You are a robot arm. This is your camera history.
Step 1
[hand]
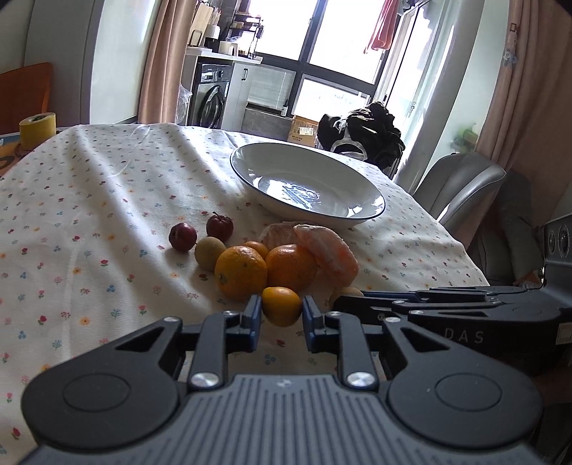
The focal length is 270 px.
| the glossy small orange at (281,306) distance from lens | 14 centimeters |
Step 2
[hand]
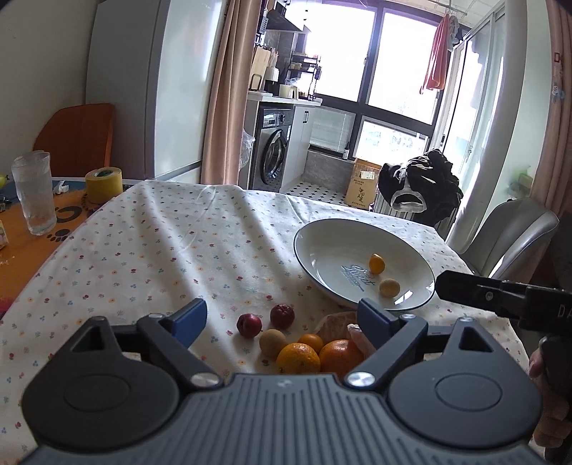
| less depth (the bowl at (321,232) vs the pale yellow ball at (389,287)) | the pale yellow ball |
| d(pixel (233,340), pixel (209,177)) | 114 centimeters |
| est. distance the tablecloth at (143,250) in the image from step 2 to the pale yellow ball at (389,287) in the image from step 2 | 33 centimeters |
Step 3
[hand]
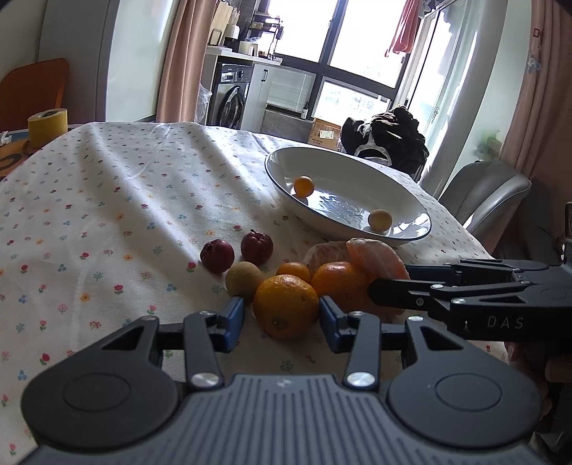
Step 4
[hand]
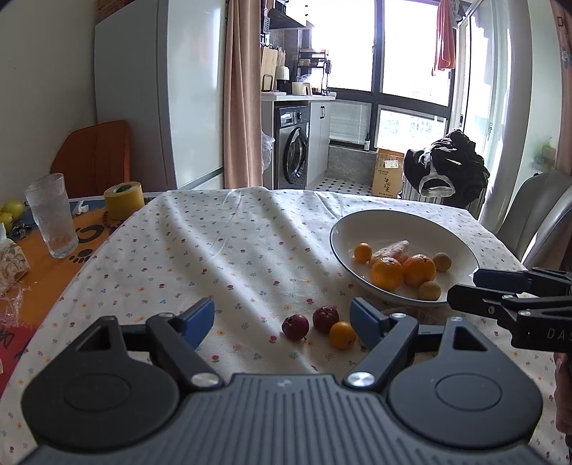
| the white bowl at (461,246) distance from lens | 32 centimeters |
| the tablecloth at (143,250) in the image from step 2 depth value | 33 centimeters |
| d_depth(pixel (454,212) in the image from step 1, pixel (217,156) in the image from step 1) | 45 centimeters |
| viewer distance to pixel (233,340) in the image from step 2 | 24 centimeters |
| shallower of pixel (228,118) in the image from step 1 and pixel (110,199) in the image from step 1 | pixel (110,199) in the image from step 1 |
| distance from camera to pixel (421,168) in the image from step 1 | 123 centimeters |
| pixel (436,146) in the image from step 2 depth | 223 centimeters |
